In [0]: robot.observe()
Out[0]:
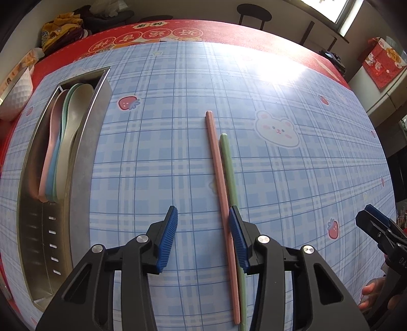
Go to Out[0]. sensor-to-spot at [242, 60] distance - 228 millimeters
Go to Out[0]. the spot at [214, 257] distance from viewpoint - 119 millimeters
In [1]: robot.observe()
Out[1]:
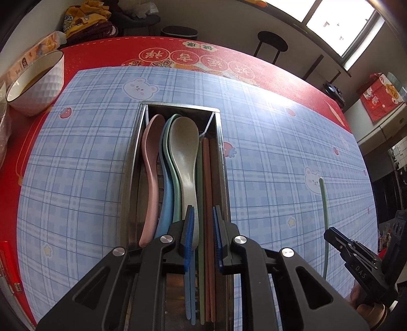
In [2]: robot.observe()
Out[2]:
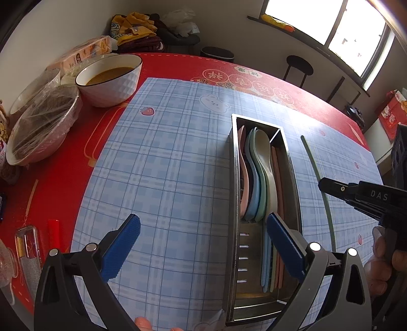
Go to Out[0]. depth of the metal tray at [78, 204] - 98 millimeters
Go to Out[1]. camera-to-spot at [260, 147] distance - 233 millimeters
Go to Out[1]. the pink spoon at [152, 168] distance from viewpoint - 154 millimeters
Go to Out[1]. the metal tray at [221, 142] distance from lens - 166 millimeters
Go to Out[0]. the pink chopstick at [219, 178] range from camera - 142 millimeters
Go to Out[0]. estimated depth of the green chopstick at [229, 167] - 147 millimeters
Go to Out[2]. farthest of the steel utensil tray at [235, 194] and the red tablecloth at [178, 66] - the red tablecloth
